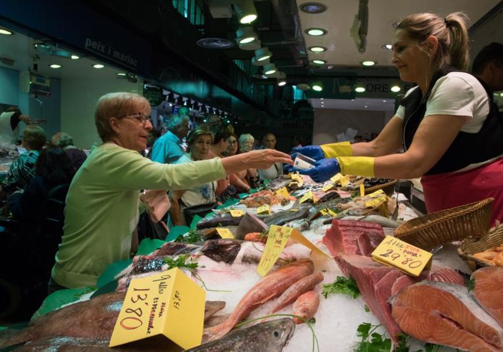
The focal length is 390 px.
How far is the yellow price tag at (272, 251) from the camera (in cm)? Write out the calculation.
Endpoints: (279, 225), (263, 276)
Physical span ≈ 25.4 cm
Apparent span = √((279 − 263)² + (276 − 225)²) = 53 px
Depth = focal length × physical span / apparent span = 390 × 25.4 / 53 = 186.9 cm
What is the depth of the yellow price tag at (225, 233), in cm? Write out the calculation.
Endpoints: (215, 228), (233, 238)
Physical span ≈ 15.0 cm
Apparent span = √((233 − 215)² + (238 − 228)²) = 21 px
Depth = focal length × physical span / apparent span = 390 × 15.0 / 21 = 278.6 cm
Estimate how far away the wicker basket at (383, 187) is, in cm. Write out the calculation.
Endpoints: (364, 189), (394, 190)
Physical span ≈ 31.8 cm
Apparent span = √((394 − 364)² + (190 − 189)²) = 30 px
Depth = focal length × physical span / apparent span = 390 × 31.8 / 30 = 413.4 cm
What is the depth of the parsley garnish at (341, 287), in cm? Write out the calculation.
Endpoints: (322, 290), (359, 291)
Physical span ≈ 16.0 cm
Apparent span = √((359 − 322)² + (291 − 290)²) = 37 px
Depth = focal length × physical span / apparent span = 390 × 16.0 / 37 = 168.6 cm
